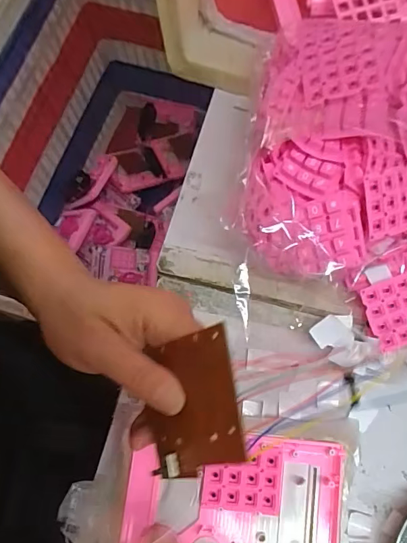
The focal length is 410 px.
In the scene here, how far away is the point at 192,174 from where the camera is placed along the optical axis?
457 mm

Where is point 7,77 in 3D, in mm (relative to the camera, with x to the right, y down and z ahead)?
(-388, -356, 1052)

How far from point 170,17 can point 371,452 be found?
0.438 meters

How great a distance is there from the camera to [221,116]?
49.2 cm

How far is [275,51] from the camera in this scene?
417mm

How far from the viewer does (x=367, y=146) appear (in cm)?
34.0

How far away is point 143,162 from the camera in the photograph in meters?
1.324

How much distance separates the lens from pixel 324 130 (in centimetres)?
34.3

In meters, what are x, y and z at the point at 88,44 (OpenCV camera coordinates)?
(-0.259, -0.505, 1.246)

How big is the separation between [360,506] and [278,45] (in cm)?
40.2

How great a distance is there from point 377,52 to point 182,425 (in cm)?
32.0

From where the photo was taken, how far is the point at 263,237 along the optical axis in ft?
1.123

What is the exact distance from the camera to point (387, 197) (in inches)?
13.47

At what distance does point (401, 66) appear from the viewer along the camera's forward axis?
36.1 centimetres

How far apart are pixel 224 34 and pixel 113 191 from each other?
766 millimetres

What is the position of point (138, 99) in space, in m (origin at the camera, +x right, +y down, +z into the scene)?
(-0.161, -0.433, 1.368)

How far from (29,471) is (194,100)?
1.092 metres
